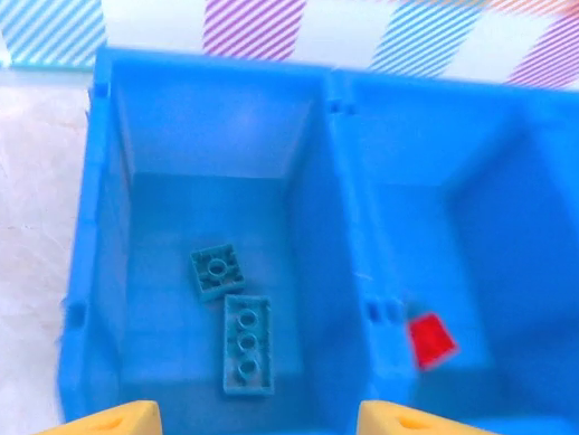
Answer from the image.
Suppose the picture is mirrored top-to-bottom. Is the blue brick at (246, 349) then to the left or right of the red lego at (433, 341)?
left
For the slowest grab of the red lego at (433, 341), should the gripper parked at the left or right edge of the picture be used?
left
